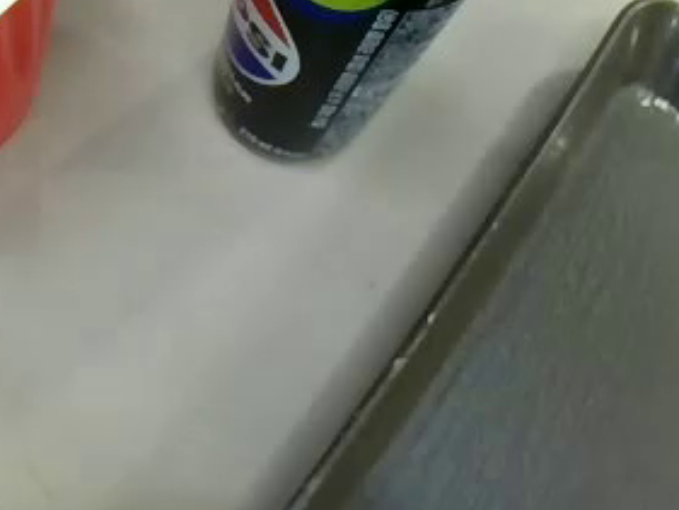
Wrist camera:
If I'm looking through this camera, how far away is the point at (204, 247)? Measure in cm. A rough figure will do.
I'd say 26 cm.
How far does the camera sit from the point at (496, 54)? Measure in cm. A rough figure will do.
Its depth is about 30 cm.
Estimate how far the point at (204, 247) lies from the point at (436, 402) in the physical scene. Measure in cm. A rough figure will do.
It comes to 8 cm.
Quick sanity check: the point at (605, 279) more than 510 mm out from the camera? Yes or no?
no
